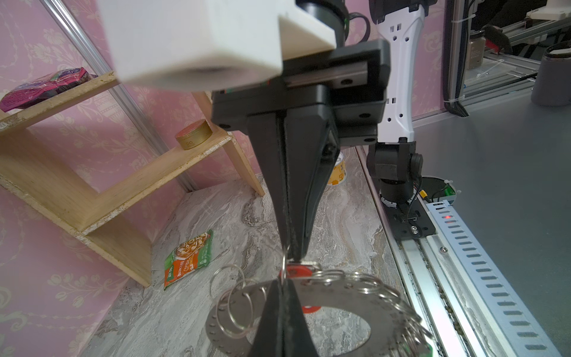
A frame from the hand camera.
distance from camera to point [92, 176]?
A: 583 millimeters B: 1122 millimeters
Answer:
A
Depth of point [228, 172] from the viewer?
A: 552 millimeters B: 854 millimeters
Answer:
B
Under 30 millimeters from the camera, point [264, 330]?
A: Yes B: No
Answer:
B
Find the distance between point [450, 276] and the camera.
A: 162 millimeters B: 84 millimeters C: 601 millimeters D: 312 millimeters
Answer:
D
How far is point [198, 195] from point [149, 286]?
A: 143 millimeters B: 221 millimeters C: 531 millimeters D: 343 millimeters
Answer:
D
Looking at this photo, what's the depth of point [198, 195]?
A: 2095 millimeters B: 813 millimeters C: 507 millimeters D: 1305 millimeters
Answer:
B
